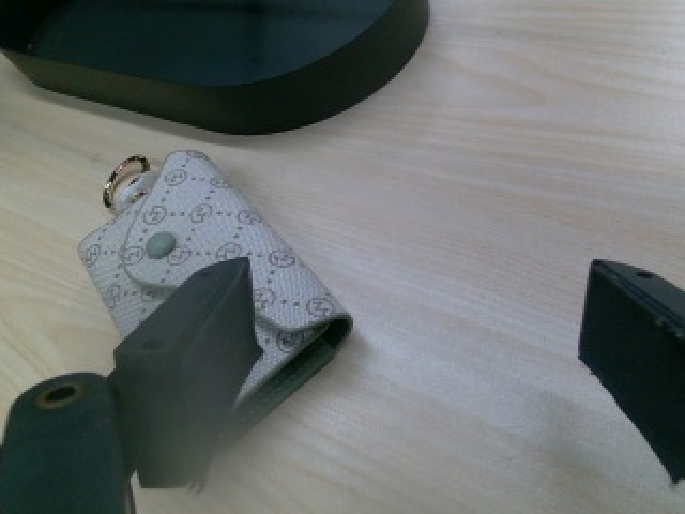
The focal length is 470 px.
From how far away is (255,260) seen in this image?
0.504 feet

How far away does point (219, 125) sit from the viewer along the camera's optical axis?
0.227 meters

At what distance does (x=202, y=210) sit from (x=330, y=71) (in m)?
0.082

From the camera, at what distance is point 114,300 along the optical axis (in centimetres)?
16.8

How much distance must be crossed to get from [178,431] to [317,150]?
0.518ft

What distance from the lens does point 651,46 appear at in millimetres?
186

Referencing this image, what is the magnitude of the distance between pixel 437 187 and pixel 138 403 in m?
0.140

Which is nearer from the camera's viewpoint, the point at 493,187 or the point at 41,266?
the point at 493,187

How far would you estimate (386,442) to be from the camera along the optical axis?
0.453ft

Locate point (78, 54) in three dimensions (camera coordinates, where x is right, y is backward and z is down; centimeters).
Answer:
(-17.1, -31.3, -13.1)

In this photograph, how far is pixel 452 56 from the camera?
0.708 ft

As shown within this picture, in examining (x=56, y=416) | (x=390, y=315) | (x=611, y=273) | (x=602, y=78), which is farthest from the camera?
(x=602, y=78)

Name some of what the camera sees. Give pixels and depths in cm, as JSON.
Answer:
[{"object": "pouch", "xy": [219, 217], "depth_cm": 16.8}]

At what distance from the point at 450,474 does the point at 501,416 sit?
0.022 metres

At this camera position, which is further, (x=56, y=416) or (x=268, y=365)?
(x=268, y=365)

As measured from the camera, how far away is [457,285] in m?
0.157

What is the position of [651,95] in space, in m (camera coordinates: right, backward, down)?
(0.122, -0.174, -0.064)

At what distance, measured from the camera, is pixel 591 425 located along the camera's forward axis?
124mm
